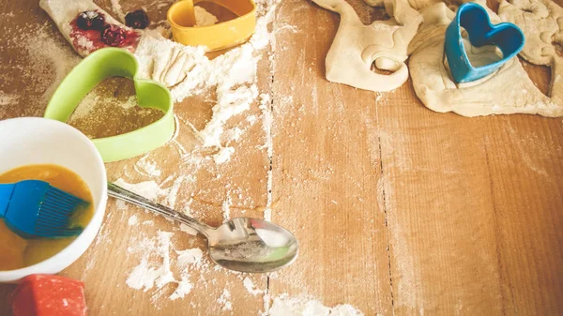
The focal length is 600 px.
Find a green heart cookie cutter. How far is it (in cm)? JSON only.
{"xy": [144, 99], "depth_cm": 51.5}
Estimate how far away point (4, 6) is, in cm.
58.2
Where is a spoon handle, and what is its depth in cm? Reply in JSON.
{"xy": [157, 208], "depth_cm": 45.9}
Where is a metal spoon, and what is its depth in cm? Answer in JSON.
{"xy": [230, 237], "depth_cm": 45.8}
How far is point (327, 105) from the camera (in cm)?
53.4
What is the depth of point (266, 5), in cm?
59.1
